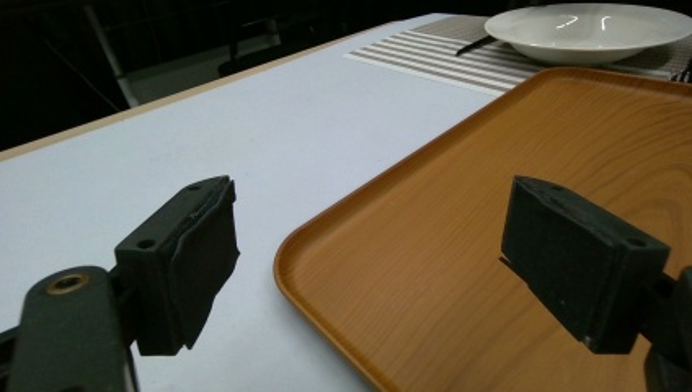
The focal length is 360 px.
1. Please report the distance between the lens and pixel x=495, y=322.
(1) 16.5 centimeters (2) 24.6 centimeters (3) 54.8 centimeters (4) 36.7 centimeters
1
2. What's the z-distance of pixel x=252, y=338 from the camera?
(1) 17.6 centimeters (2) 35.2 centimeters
1
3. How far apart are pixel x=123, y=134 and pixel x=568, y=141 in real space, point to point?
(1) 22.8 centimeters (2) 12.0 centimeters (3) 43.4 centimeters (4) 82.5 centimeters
3
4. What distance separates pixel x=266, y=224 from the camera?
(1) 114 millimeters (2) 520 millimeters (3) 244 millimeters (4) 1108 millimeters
3
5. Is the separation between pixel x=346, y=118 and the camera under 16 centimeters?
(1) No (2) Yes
1
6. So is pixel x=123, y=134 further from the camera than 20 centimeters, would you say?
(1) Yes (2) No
1
